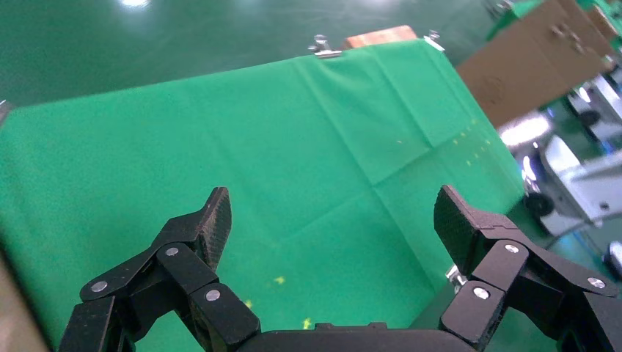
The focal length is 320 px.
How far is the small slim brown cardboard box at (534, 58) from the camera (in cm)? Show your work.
Physical size ≈ 41.9 cm
Endpoints: (512, 25), (559, 96)
Size in pixels = √((559 − 512)² + (96 − 25)²) = 85 px
Distance = focal length × physical size / size in pixels = 320 × 41.9 / 85 = 157.7 cm
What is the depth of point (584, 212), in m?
2.134
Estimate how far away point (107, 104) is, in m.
0.480
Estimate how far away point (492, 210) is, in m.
0.894
